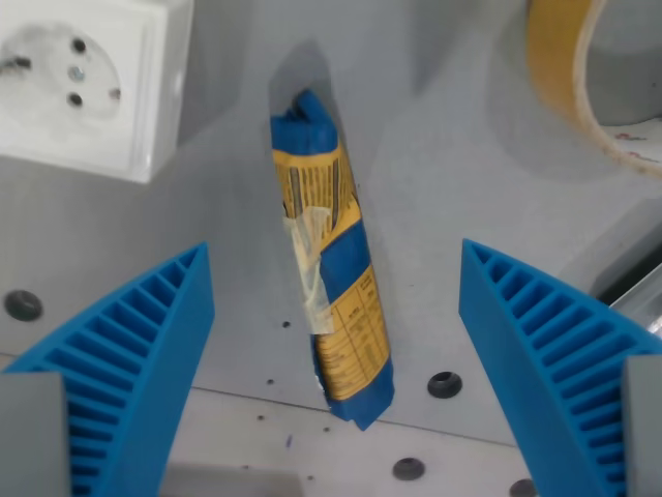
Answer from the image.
Which sits further from the lens, the grey table at 434,186 or the white wall socket at 83,78? The grey table.
Estimate the true distance between the white wall socket at 83,78 and the blue bag at 327,261. Approx. 11.2 centimetres.
What is the longest dimension of the blue bag at 327,261? Approx. 15.4 centimetres.
